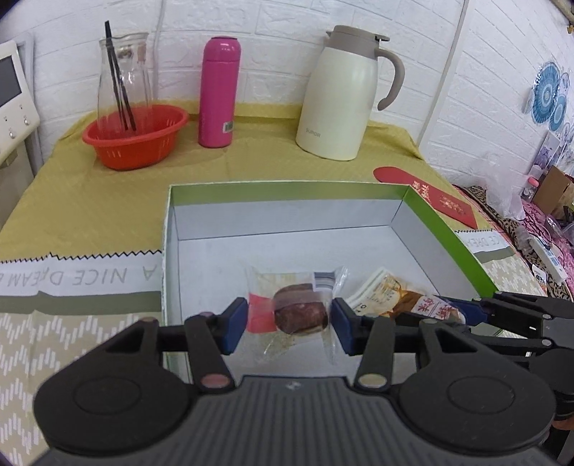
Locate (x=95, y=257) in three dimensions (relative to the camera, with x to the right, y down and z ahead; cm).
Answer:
(-21.1, 2.0, 22.3)

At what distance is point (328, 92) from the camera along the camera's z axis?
0.424 metres

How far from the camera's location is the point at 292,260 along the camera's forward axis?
278 mm

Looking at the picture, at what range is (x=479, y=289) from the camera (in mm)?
226

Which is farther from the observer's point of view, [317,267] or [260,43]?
[260,43]

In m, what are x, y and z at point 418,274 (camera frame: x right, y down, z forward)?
(0.149, 0.044, 0.299)

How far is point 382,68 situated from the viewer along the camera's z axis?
1.642ft

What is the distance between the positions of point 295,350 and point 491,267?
1.152ft

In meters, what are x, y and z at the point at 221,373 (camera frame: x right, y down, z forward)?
(-0.020, 0.036, 0.063)

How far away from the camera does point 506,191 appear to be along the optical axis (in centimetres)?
67.1

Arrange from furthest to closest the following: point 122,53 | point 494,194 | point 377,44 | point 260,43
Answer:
point 494,194 → point 260,43 → point 377,44 → point 122,53

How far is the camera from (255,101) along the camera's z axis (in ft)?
1.621

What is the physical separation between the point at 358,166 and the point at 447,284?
1.005ft

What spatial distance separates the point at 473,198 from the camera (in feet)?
2.415

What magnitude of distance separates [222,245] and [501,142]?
1065 mm

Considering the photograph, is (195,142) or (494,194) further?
(494,194)

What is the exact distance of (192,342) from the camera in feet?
0.252

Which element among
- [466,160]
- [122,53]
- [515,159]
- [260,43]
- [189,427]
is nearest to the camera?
[189,427]

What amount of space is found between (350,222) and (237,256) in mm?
146

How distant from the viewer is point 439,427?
0.129 ft

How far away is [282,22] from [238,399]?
56.0 cm

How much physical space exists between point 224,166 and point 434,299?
35.0 centimetres

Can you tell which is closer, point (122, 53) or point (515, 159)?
point (122, 53)
